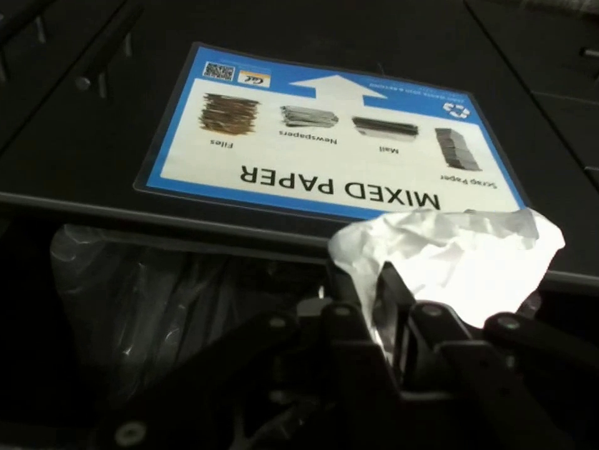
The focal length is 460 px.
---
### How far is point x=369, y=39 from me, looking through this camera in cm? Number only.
57.1

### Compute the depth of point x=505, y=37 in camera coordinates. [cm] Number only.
66.2

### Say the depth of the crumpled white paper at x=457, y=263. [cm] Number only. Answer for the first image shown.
16.4

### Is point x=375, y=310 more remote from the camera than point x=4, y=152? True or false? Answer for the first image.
false

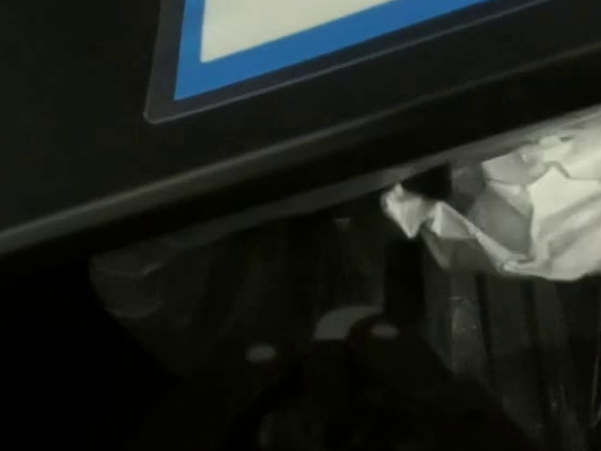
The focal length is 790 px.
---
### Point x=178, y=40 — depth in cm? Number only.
23.1

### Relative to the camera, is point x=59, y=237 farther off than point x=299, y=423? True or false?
true

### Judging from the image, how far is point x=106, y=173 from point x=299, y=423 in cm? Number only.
12.0

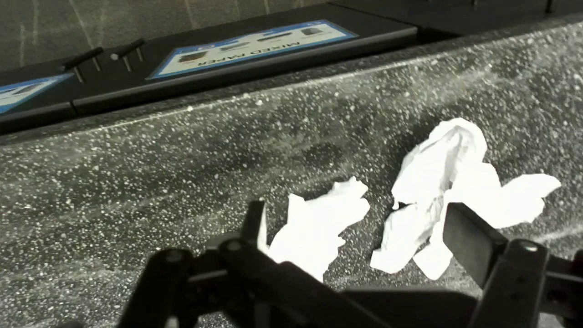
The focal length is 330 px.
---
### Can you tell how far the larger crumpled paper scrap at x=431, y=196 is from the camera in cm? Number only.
31.0

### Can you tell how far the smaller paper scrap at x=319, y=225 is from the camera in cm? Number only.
32.4

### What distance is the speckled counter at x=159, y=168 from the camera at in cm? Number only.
28.4

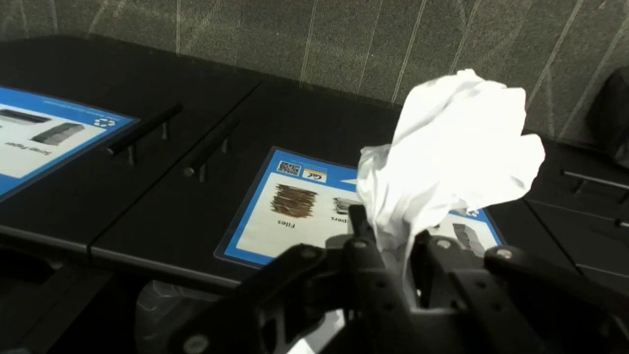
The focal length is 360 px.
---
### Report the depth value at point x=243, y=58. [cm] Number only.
85.7

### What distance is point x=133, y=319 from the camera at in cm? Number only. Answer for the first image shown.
51.0

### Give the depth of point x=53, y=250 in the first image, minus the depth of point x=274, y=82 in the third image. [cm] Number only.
6.2

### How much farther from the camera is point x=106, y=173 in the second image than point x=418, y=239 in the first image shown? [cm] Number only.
5.0

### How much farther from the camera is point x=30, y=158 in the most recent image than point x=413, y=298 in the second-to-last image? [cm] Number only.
27.3

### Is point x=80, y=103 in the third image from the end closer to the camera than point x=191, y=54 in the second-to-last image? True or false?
true

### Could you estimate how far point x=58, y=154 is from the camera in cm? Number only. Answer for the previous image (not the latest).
26.5

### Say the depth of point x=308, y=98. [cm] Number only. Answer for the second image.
19.7

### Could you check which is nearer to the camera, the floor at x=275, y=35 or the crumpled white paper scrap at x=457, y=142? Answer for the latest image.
crumpled white paper scrap

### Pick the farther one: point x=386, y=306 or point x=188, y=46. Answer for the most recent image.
point x=188, y=46

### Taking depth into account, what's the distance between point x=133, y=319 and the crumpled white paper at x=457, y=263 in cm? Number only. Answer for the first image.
43.4

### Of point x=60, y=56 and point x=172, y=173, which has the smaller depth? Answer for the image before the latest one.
point x=172, y=173

